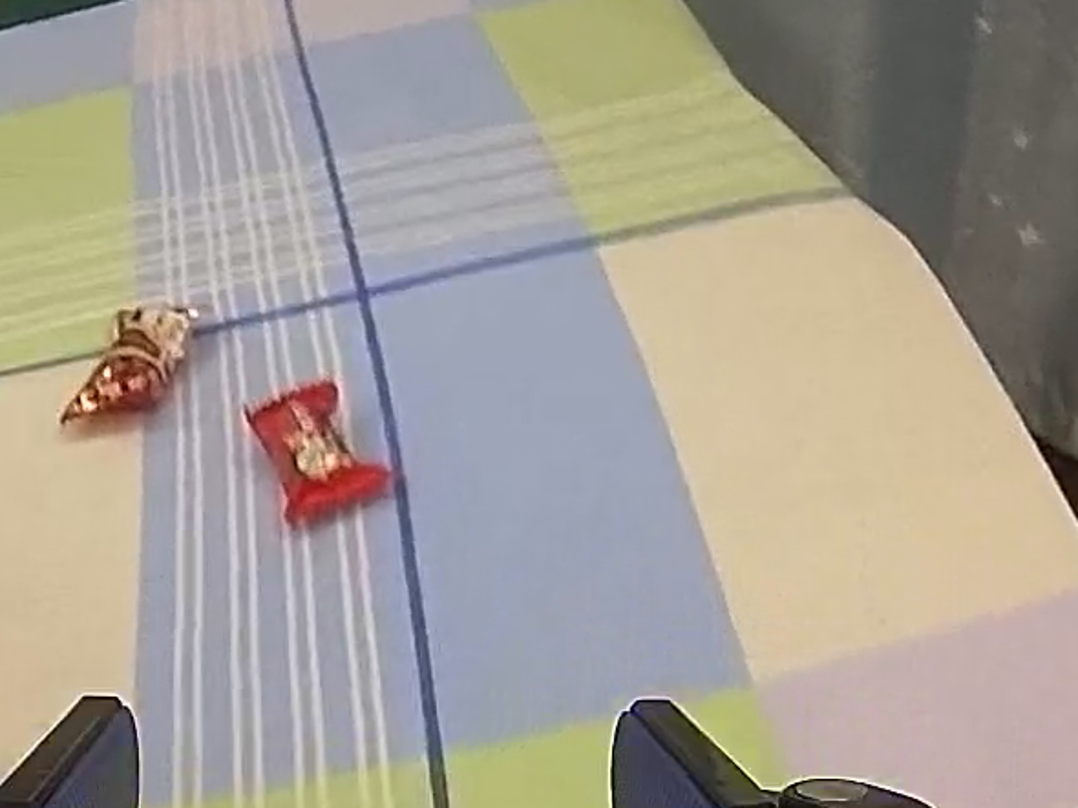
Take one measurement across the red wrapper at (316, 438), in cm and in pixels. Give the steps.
Real size ~ 3.6 cm
Edges: (296, 387), (342, 506)
Size in the image = sqrt((342 - 296)**2 + (506 - 387)**2) = 128 px
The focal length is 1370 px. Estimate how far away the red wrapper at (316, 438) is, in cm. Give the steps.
Depth = focal length * real size / size in the image = 1370 * 3.6 / 128 = 38.5 cm
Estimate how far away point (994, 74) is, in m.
1.037
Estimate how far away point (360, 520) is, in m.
0.367
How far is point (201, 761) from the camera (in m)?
0.317
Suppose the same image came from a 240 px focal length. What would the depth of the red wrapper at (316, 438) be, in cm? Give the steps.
Depth = focal length * real size / size in the image = 240 * 3.6 / 128 = 6.8 cm
